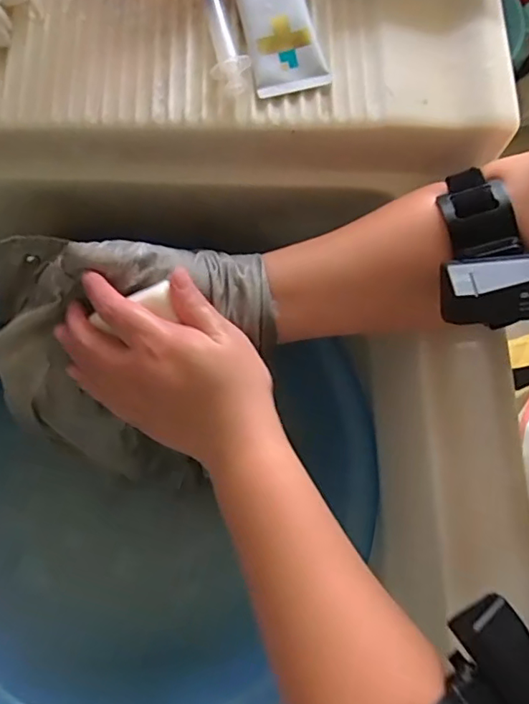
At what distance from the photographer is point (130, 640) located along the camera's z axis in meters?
0.466

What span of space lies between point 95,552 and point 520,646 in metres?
0.355

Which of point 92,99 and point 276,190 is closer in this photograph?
point 92,99

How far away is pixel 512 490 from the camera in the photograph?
0.345 meters

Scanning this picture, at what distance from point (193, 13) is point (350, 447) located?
35.5 centimetres

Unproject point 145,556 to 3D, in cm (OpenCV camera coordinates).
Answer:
(-10.9, 17.9, 50.7)

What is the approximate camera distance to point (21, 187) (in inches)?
14.35

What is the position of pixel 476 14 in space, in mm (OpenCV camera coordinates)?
(141, -227, 331)

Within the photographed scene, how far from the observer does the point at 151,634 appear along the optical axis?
473 millimetres

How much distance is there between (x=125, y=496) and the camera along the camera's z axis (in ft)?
1.703

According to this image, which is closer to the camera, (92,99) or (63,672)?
(92,99)

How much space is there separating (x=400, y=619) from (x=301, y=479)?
0.077 m

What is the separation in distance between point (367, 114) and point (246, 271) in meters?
0.127

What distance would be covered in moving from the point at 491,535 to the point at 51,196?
1.213 ft

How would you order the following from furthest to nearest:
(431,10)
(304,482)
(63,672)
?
1. (63,672)
2. (431,10)
3. (304,482)

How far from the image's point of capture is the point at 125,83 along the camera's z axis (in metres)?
0.319

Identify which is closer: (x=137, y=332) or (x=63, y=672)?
(x=137, y=332)

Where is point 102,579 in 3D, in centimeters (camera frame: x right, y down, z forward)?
(-14.3, 19.1, 48.7)

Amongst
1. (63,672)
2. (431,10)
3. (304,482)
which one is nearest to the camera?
(304,482)

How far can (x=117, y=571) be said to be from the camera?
494mm

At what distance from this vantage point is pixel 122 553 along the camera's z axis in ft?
1.649

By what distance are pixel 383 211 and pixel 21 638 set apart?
1.370 feet

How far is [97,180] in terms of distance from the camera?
14.27 inches
